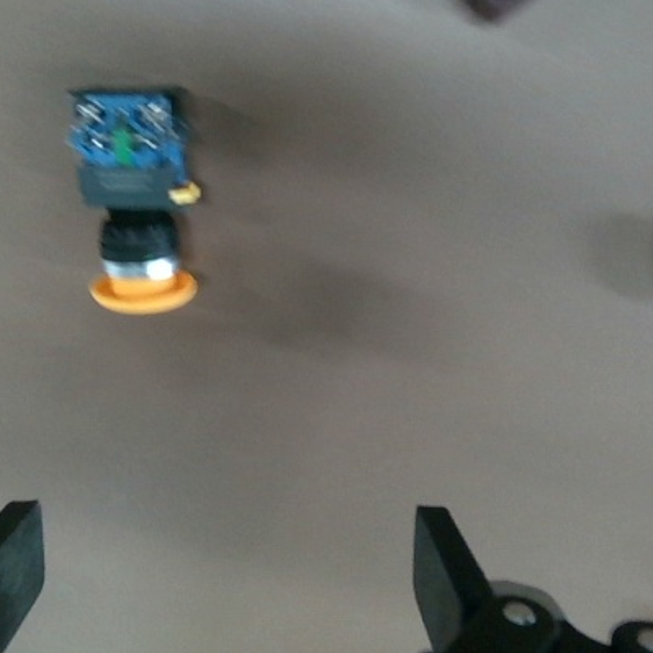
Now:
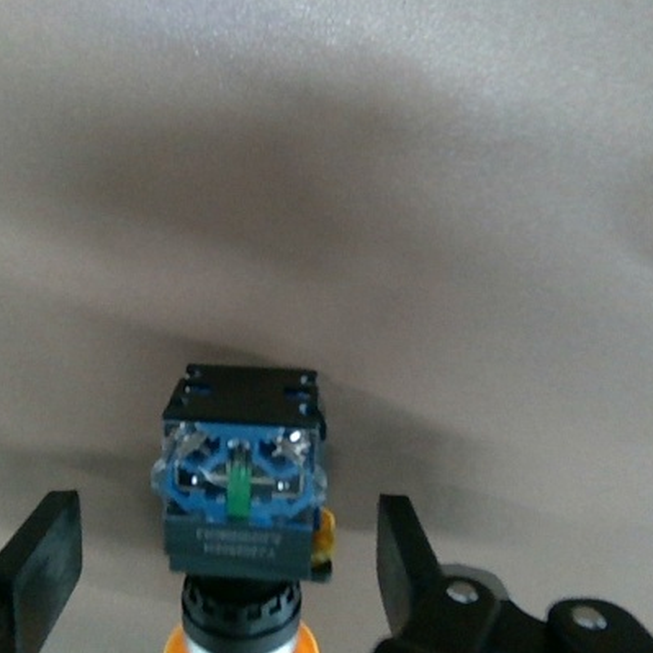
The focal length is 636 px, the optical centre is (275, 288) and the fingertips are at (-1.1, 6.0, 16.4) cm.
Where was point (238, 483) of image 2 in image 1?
[122, 142]
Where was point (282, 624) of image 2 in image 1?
[163, 243]
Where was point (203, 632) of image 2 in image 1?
[111, 251]
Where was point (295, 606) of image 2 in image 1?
[172, 234]
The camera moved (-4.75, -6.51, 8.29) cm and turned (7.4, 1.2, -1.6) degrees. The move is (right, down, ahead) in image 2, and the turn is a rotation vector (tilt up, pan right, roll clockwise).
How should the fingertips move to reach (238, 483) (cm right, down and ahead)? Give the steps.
In image 1: (122, 142)
Lens distortion: small
Corrected for the turn = (122, 142) rotated by (-7.4, -1.2, 1.6) degrees = (114, 222)
Disparity in y = 222 - 483 = -261 px
Pixels from centre = 222 - 288 = -66 px
Depth = (focal length * move down - pixels from centre * move ahead) / disparity = (636 * (-6.51) - (-66) * 8.29) / (-261) = (-4140.36 - (-547.14)) / (-261) = -3593.22 / (-261) = 13.8 cm
Right of the camera = (x - centre x) * depth / focal length = (238 - 275) * 13.8 / 636 = -0.8 cm
Down from the camera = (y - centre y) * depth / focal length = (483 - 288) * 13.8 / 636 = 4.2 cm
Offset = (right, down, depth) - fingertips = (-0.8, 4.2, 13.8) - (-1.1, 6.0, 16.4) = (0.3, -1.8, -2.6) cm
Between the fingers? no
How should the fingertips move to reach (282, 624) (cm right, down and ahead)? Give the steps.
In image 1: (163, 243)
Lens distortion: small
Corrected for the turn = (163, 243) rotated by (-7.4, -1.2, 1.6) degrees = (149, 322)
Disparity in y = 322 - 624 = -302 px
Pixels from centre = 322 - 288 = 34 px
Depth = (focal length * move down - pixels from centre * move ahead) / disparity = (636 * (-6.51) - 34 * 8.29) / (-302) = (-4140.36 - 281.86) / (-302) = -4422.22 / (-302) = 14.6 cm
Right of the camera = (x - centre x) * depth / focal length = (282 - 275) * 14.6 / 636 = 0.2 cm
Down from the camera = (y - centre y) * depth / focal length = (624 - 288) * 14.6 / 636 = 7.7 cm
Offset = (right, down, depth) - fingertips = (0.2, 7.7, 14.6) - (-1.1, 6.0, 16.4) = (1.3, 1.7, -1.8) cm
Between the fingers? maybe
